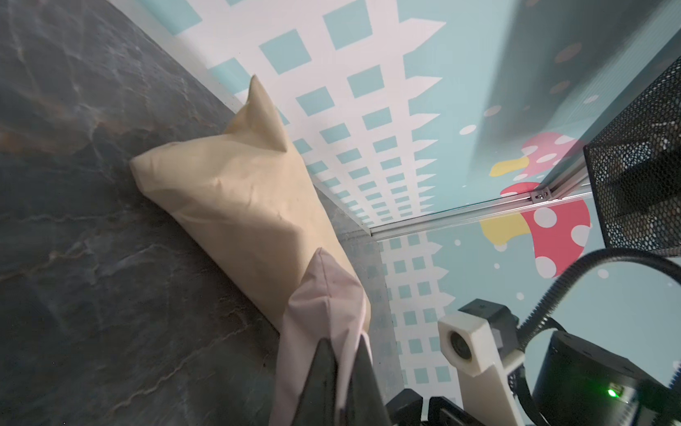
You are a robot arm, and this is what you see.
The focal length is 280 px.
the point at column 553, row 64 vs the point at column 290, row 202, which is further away point at column 553, row 64
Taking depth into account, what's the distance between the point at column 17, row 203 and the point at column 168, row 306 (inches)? 2.2
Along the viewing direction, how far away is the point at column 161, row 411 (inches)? 3.9
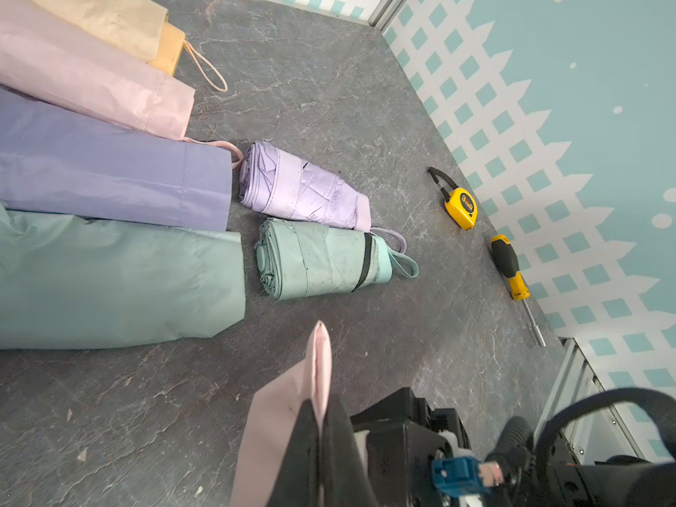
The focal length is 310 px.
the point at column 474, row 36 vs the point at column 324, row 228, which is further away point at column 474, row 36
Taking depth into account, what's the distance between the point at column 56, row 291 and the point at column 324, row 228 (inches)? 8.5
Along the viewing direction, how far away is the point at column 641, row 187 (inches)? 19.7
